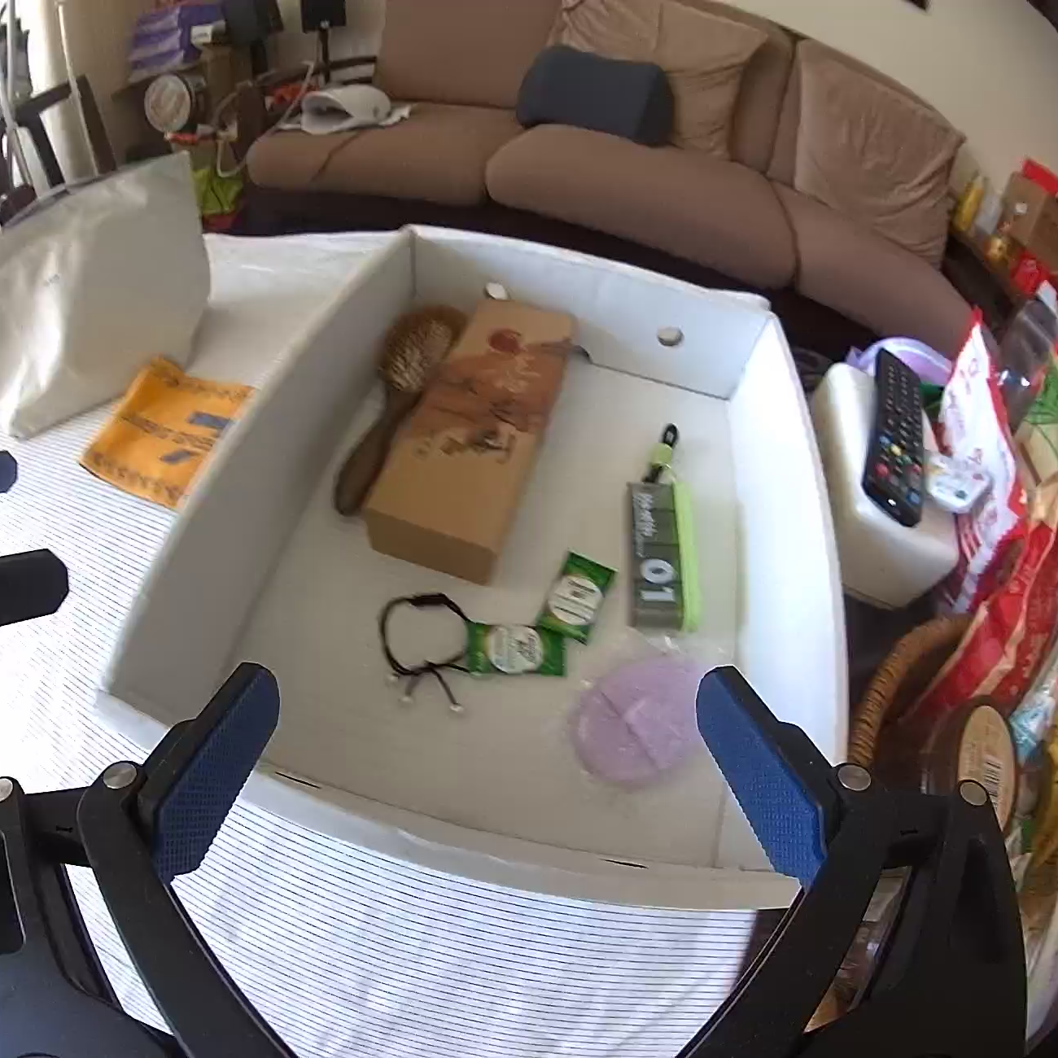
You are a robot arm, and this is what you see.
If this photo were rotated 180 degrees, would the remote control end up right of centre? no
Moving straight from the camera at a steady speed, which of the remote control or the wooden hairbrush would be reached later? the wooden hairbrush
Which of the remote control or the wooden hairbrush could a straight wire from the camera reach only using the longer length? the wooden hairbrush
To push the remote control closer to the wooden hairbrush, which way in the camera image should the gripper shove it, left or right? left
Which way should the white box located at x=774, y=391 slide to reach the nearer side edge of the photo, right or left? right
